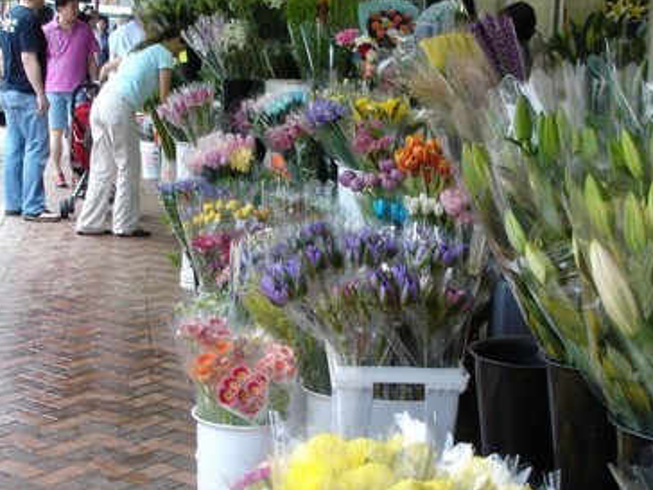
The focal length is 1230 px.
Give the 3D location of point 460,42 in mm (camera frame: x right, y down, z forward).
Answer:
(480, -728, 4431)

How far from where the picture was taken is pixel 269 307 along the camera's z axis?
3846 millimetres

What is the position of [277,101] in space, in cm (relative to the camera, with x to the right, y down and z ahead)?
(-24, -71, 607)

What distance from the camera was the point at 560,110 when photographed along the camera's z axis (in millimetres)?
2677

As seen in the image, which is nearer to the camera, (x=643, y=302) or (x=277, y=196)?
(x=643, y=302)

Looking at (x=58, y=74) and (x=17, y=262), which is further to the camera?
(x=58, y=74)

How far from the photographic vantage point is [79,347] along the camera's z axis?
23.2ft

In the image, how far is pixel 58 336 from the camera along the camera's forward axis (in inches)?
287

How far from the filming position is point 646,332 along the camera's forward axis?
6.78 feet

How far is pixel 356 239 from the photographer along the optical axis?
3456 millimetres

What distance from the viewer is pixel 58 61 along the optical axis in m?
11.3

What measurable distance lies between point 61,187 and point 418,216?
9632mm

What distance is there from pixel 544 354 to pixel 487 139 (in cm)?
59

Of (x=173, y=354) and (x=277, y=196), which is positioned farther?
(x=173, y=354)

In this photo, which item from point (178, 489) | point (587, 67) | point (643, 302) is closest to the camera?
point (643, 302)

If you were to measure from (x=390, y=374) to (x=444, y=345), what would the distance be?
6.9 inches

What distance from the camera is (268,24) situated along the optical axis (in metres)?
7.46

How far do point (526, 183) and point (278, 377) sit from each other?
1.26 meters

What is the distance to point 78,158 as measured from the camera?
12.4m

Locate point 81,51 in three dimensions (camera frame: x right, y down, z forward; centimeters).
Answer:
(-229, -181, 1147)

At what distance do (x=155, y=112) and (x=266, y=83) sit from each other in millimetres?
2222

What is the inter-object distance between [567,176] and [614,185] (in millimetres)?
92

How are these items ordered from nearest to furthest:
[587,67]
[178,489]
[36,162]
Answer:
[587,67], [178,489], [36,162]
